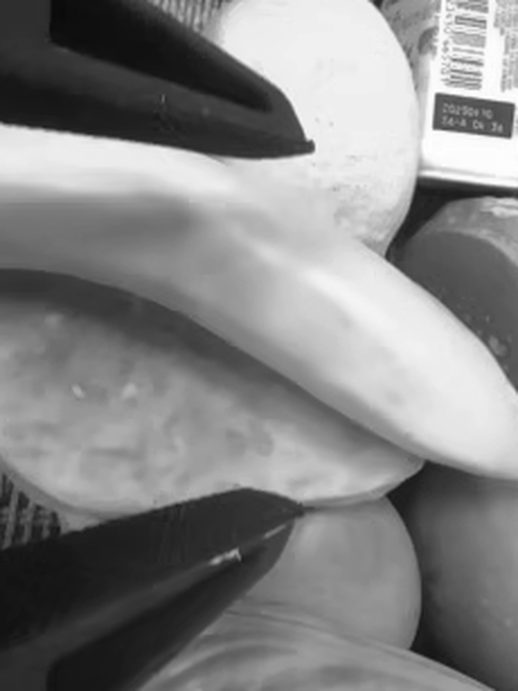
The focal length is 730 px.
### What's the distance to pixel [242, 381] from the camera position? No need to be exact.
Measured from the camera, pixel [242, 381] is 17 centimetres away.

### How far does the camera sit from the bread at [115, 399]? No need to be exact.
The camera depth at the bread at [115, 399] is 17 centimetres.

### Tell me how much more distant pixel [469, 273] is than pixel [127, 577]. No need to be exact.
The depth gap between pixel [127, 577] and the farther pixel [469, 273] is 9 centimetres.

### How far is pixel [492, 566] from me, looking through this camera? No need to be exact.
The photo places pixel [492, 566] at a depth of 20 centimetres.

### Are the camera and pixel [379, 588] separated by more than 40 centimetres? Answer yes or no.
No

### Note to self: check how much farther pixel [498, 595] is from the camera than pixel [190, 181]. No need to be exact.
Pixel [498, 595] is more remote from the camera than pixel [190, 181] by 5 centimetres.

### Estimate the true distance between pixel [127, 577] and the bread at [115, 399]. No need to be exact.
The real-world distance between pixel [127, 577] and the bread at [115, 399] is approximately 7 centimetres.

